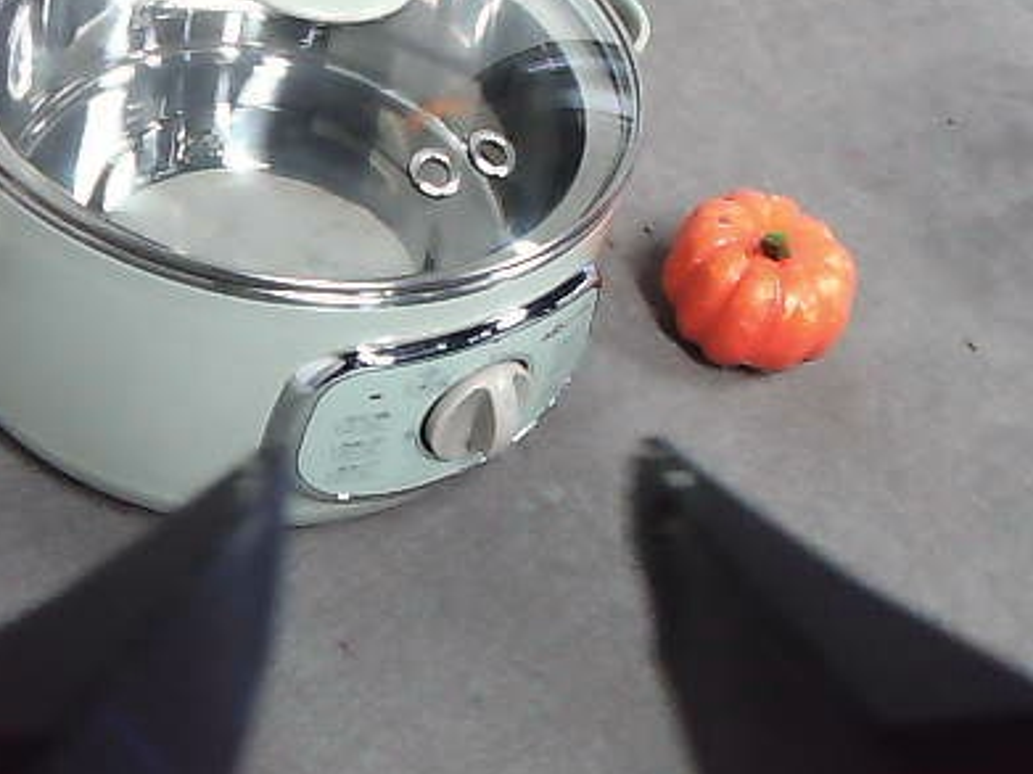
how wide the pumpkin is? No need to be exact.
80 millimetres
